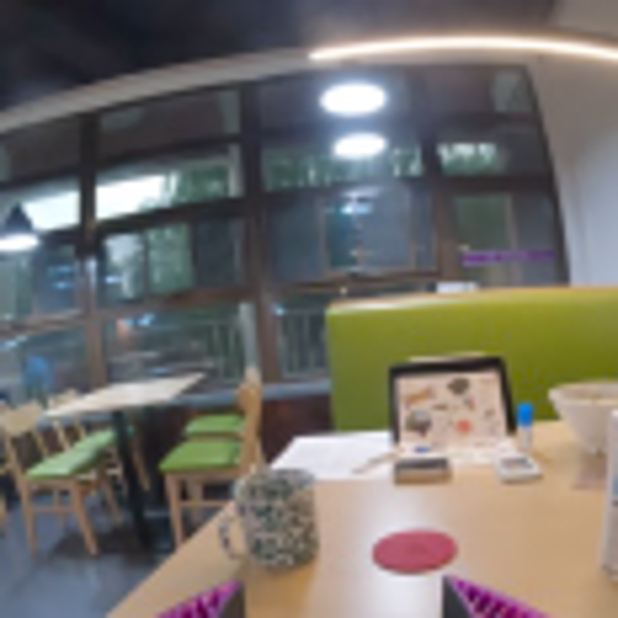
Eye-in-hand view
Work out whether the surface at <482, 285> or the cup at pixel <274, 514> is the more distant one. Tell me briefly.
Answer: The surface at <482, 285> is deeper.
Under 1.1 m from the camera, the surface at <237, 434>?
Answer: no
What's the depth to the surface at <492, 135>? Tell me briefly.
Answer: Depth: 3.02 m.
Under 1.7 m from the camera, the surface at <285, 151>?
Answer: no
Can you tell how far the surface at <348, 93> is from the camera? Tell me briefly.
Answer: Close to 2.09 m.
Work out how much farther the surface at <13, 199> lies from the camera than the surface at <535, 82> does. Tell me briefly.
Answer: Something like 0.43 m.
